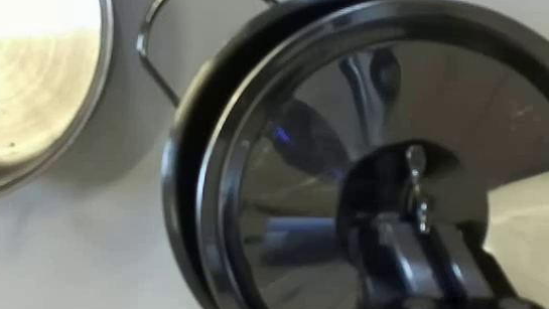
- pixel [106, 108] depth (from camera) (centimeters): 24.2
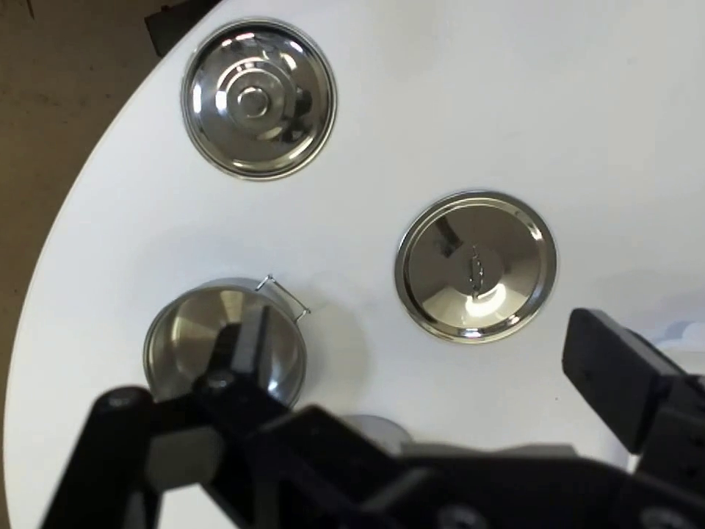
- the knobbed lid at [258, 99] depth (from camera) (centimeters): 32.1
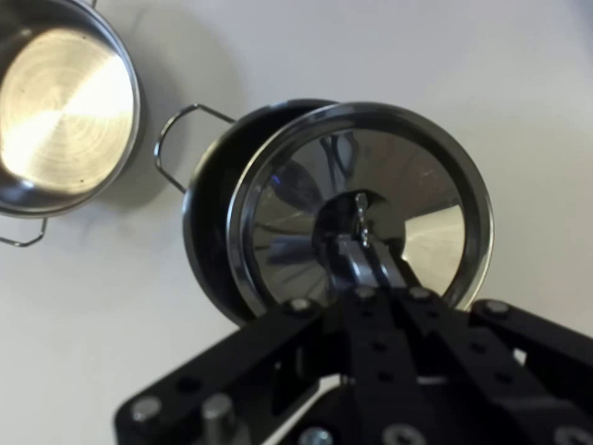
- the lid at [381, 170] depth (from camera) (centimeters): 17.5
